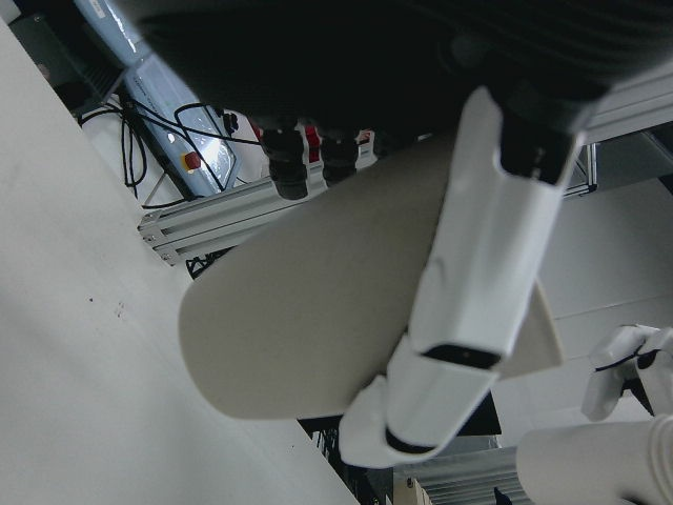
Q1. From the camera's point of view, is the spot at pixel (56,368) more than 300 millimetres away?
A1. Yes.

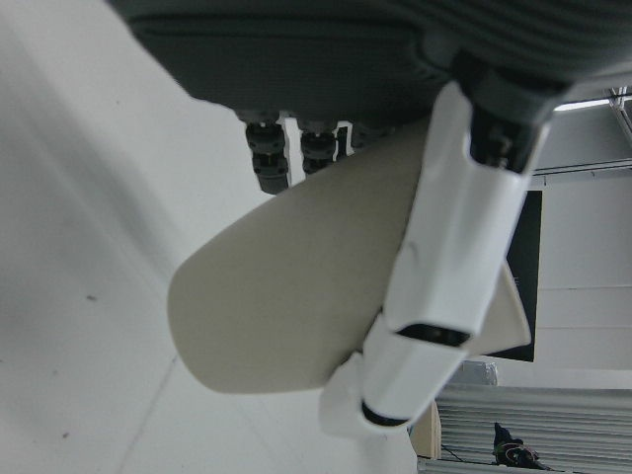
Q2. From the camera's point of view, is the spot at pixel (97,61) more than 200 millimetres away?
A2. Yes.

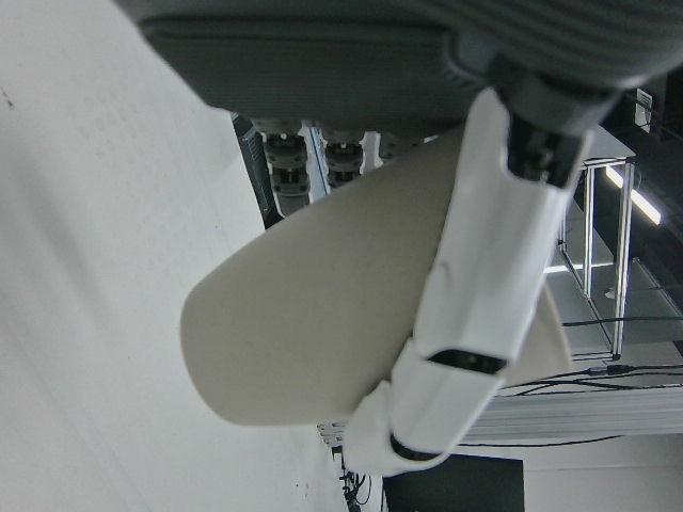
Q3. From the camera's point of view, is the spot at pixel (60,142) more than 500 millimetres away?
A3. No.

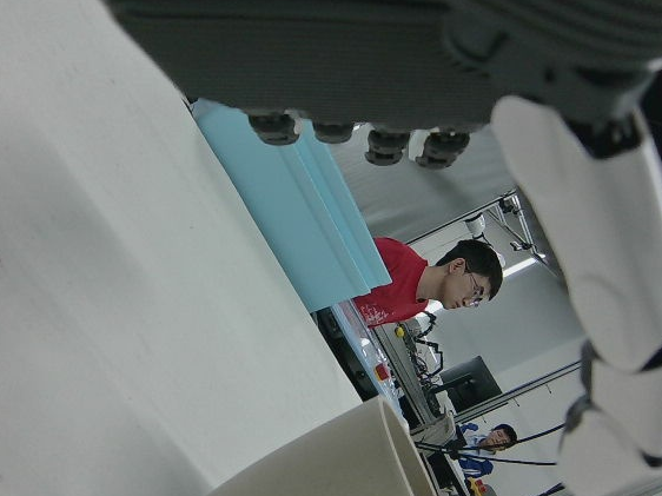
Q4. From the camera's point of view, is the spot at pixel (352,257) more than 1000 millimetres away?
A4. No.

